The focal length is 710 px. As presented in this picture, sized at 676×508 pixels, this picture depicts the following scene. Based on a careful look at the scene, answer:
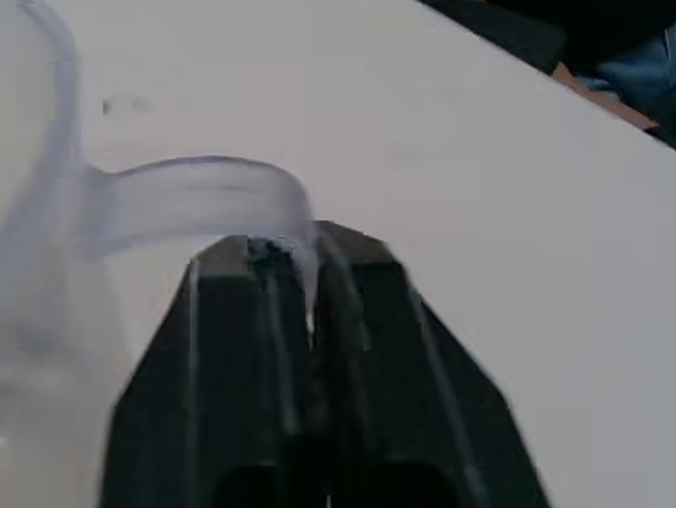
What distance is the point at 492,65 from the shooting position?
26.2 cm

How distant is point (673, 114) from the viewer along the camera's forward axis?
2.626ft

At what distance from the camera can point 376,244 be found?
8.5cm

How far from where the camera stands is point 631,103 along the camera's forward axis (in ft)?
2.620

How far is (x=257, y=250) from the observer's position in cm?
8.3

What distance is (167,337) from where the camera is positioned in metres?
0.069

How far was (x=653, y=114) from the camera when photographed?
2.634ft

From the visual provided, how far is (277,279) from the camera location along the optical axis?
3.01 inches
